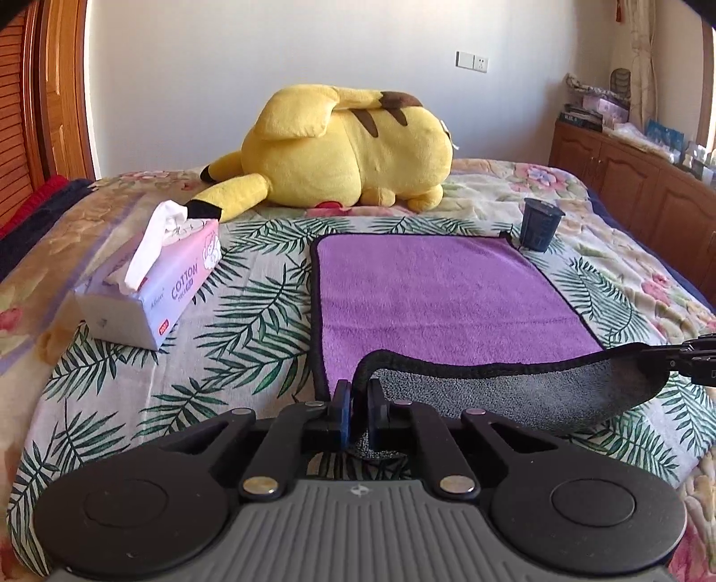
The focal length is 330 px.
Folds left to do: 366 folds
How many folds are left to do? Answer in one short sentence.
There are 366 folds left to do.
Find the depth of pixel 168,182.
63.4 cm
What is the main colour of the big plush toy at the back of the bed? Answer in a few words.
Bright yellow.
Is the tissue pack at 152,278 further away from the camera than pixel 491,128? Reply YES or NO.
NO
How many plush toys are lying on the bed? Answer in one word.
One
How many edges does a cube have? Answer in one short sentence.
A cube has twelve edges.
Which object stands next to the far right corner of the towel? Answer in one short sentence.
A small dark cup stands next to the towel's far right corner.
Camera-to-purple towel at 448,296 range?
32.5 cm
